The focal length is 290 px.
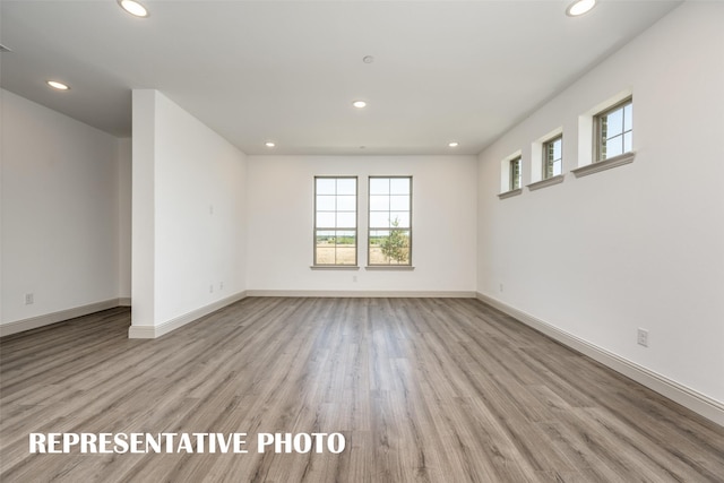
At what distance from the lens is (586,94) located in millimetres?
2854

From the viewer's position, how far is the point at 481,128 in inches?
170

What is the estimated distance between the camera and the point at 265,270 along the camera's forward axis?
5848mm

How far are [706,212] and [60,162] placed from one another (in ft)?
22.0

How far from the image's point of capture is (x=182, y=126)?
3.75 metres

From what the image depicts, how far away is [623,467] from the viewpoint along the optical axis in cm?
139

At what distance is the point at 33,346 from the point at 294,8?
13.3ft

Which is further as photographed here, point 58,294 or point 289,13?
point 58,294

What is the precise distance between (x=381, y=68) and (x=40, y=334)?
189 inches

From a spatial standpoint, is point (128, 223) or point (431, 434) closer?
point (431, 434)

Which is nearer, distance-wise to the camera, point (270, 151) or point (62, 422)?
point (62, 422)

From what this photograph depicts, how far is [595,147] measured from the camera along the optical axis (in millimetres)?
2939

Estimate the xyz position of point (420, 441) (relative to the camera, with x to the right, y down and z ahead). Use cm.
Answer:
(31, 108, 156)

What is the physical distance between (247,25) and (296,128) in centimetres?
212

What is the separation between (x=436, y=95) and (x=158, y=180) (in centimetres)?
330

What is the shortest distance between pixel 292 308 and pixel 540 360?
11.5ft

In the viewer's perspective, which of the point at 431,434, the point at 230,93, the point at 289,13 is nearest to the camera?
the point at 431,434

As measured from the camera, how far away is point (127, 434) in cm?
161

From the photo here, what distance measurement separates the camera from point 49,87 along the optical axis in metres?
3.24

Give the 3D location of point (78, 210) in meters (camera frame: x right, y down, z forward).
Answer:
(-4.08, -0.44, 4.19)

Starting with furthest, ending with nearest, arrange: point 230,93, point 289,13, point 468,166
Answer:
point 468,166 → point 230,93 → point 289,13

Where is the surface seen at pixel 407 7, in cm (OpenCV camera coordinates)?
(32, -164, 204)

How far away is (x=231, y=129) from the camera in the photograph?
4438mm
